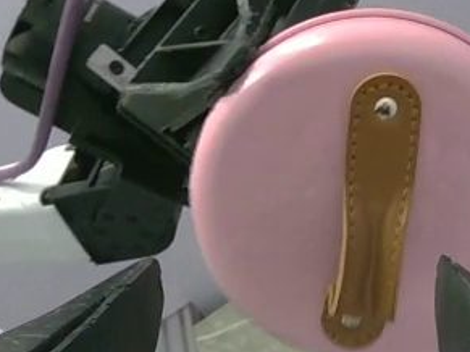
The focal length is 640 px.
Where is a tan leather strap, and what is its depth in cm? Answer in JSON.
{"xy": [360, 301], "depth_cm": 18.3}
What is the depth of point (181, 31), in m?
0.24
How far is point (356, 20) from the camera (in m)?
0.17
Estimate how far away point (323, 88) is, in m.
0.17
